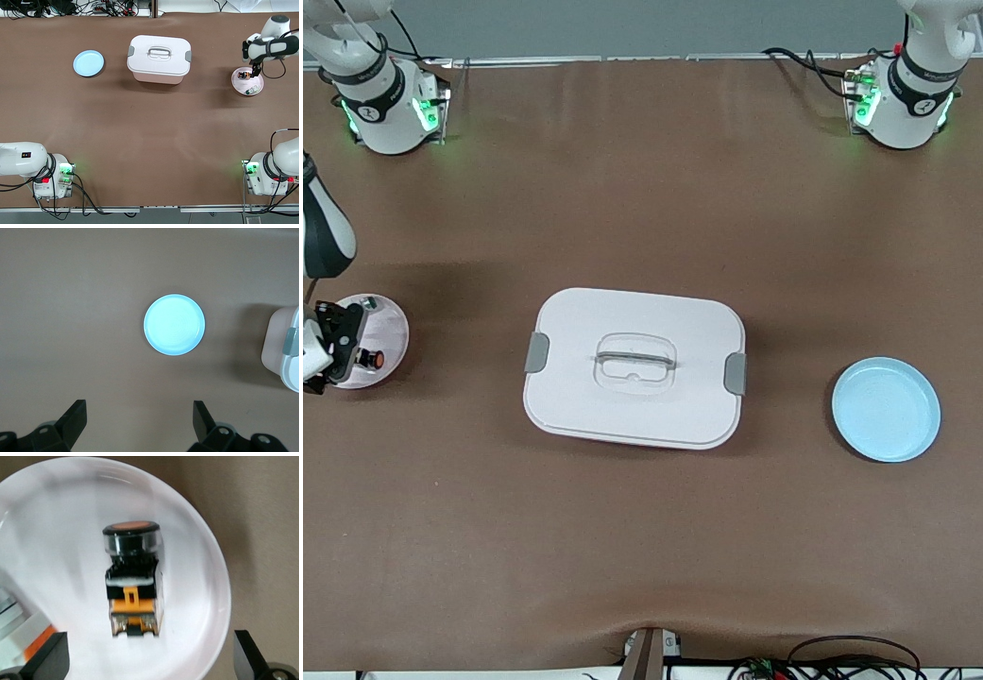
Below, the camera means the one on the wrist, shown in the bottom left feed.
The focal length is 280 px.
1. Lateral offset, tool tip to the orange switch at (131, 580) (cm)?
1.0 cm left
